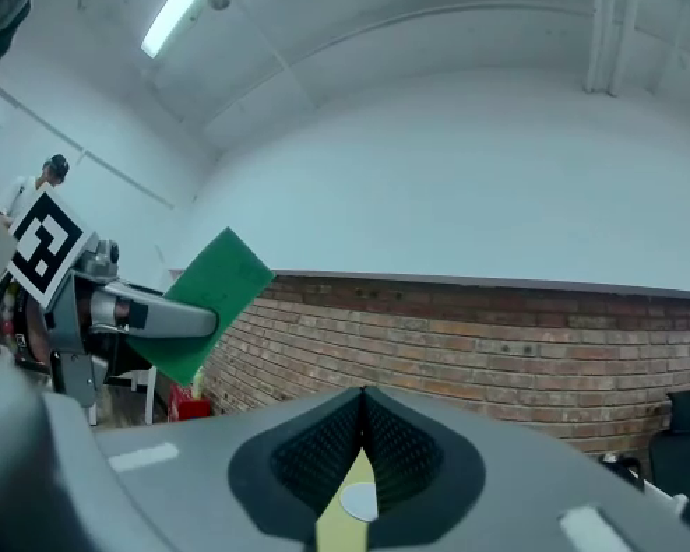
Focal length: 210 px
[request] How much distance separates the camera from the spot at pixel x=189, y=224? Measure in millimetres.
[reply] 2139 millimetres
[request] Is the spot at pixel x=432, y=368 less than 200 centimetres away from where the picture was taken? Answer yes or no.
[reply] yes
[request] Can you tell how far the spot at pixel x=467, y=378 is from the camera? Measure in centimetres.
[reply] 64.3 centimetres
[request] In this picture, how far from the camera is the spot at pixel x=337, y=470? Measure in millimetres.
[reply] 78 millimetres
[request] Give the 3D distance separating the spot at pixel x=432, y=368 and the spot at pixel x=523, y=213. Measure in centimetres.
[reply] 68.5 centimetres
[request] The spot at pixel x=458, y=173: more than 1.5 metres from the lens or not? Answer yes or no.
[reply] no
